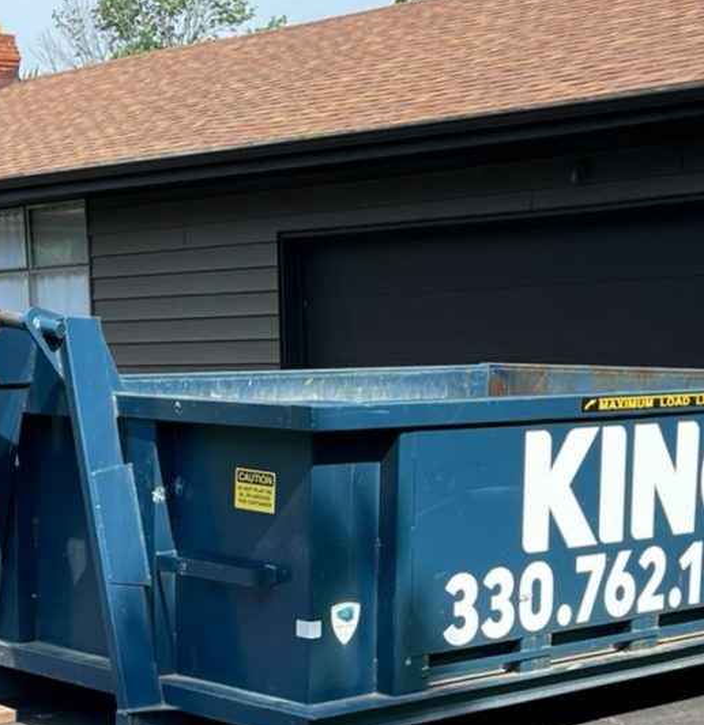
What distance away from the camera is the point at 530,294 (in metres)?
12.0

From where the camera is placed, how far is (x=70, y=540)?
18.5ft

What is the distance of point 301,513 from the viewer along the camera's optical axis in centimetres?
476

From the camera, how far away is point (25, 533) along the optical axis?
5.84 meters

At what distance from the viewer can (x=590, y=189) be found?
11.4 metres

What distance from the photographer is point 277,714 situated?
474 centimetres

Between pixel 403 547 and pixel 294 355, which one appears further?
pixel 294 355

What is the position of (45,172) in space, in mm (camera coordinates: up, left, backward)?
(1835, 2956, -14764)

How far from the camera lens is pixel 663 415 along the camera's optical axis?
5.56 meters

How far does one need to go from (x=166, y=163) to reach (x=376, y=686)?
31.3 feet

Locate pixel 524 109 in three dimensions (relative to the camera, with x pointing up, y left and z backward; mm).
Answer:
(1854, -1270, -11070)

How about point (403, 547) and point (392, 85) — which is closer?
point (403, 547)

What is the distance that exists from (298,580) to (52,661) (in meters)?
1.34

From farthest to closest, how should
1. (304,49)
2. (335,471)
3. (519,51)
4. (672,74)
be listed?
(304,49) > (519,51) > (672,74) > (335,471)

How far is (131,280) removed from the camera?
1517cm

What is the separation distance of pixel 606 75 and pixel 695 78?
113 cm

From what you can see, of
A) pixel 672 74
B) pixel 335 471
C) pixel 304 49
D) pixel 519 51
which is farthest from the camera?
pixel 304 49

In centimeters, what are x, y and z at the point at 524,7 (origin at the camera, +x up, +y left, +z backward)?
(348, -170, -1486)

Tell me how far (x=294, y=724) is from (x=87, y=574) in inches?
48.4

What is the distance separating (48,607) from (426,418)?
1834mm

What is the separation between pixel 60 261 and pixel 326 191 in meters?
3.86

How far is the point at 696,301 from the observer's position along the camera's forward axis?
11.0 meters

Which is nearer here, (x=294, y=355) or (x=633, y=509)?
(x=633, y=509)
